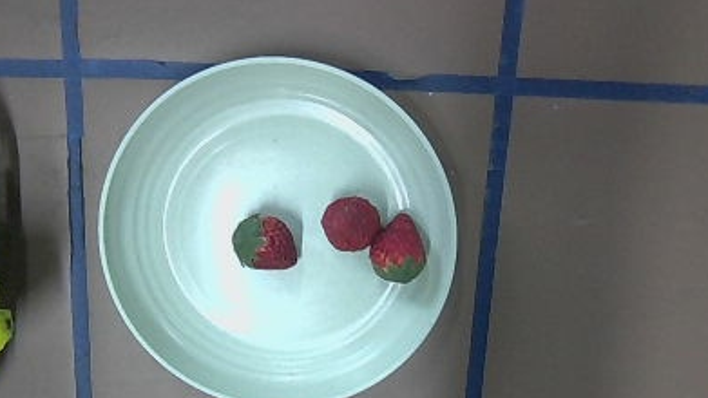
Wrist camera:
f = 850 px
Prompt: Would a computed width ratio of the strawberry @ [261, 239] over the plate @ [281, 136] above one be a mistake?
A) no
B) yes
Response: B)

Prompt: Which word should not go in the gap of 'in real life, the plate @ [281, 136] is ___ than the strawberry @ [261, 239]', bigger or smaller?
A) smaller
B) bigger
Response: A)

